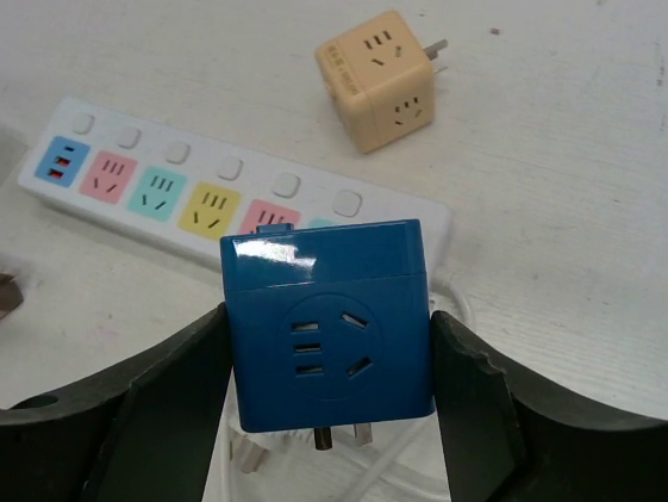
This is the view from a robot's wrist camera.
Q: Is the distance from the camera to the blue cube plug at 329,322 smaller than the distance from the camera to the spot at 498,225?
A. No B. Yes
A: B
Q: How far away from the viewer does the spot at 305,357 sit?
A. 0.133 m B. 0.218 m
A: A
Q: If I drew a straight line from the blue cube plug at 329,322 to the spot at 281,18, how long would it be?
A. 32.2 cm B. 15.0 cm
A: A
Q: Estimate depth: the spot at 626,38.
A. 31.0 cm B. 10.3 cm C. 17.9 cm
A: A
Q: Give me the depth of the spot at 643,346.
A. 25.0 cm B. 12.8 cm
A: A
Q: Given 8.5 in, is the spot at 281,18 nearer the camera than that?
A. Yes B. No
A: B
